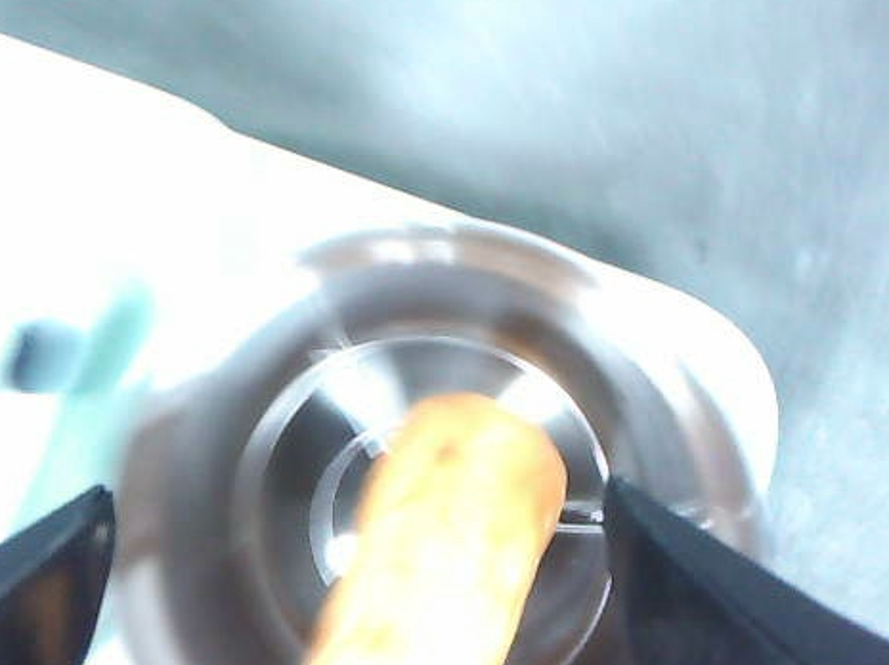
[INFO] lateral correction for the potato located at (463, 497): right
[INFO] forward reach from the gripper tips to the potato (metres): 0.054
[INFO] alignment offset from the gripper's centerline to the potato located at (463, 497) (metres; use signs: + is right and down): [0.022, 0.034]
